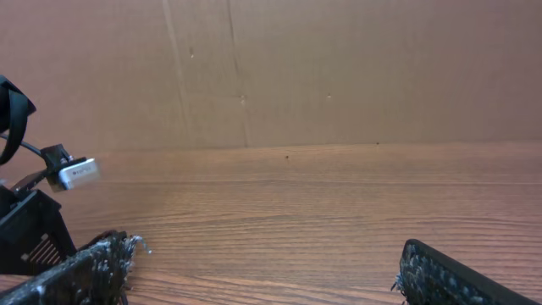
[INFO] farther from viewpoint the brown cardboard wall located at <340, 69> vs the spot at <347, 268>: brown cardboard wall located at <340, 69>
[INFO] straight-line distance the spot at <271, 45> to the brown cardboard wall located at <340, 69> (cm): 15
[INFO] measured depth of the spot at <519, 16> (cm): 47
